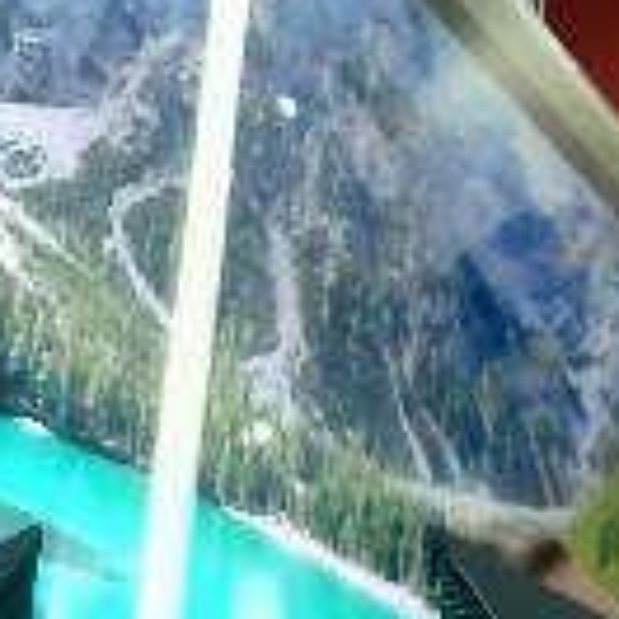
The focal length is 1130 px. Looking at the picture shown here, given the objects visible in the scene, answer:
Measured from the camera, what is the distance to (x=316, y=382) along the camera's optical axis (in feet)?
2.12

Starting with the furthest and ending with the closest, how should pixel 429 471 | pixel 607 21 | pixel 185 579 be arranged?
pixel 607 21 → pixel 429 471 → pixel 185 579

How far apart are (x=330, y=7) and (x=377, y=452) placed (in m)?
0.33

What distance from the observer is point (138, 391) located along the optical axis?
20.67 inches

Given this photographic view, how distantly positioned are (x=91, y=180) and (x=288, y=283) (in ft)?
0.49

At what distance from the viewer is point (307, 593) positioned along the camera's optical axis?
57.8cm

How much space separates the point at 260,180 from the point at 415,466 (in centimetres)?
20.0

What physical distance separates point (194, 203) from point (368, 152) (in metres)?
0.21

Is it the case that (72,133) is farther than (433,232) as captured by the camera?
No

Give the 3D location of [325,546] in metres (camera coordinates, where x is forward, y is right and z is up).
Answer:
(0.603, 0.009, -0.127)

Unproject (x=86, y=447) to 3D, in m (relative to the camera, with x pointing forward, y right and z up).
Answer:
(0.487, -0.098, -0.061)

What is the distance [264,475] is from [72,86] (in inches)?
8.64

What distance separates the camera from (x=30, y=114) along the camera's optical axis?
52.7 cm

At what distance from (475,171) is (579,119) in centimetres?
28.4

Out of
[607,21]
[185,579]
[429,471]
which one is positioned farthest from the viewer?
[607,21]

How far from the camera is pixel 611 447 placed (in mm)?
958

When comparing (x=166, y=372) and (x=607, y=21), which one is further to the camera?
(x=607, y=21)

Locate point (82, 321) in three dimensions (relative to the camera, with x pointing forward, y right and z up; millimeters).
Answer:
(510, -104, -5)

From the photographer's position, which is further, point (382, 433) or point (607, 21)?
point (607, 21)

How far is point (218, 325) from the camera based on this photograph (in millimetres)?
590

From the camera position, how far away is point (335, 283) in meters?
0.69

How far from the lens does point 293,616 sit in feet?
1.85

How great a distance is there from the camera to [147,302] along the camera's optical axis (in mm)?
551
